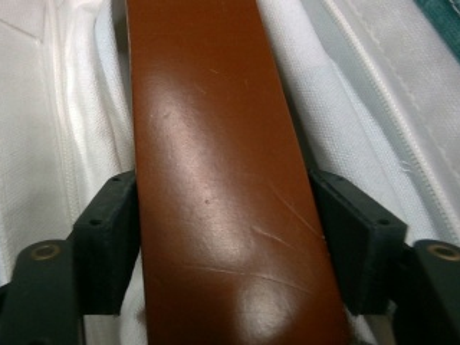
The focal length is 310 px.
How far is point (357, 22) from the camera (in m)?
0.119
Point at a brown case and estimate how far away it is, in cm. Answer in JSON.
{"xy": [210, 144], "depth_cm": 9.0}
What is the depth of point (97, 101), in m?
0.132
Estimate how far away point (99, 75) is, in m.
0.137
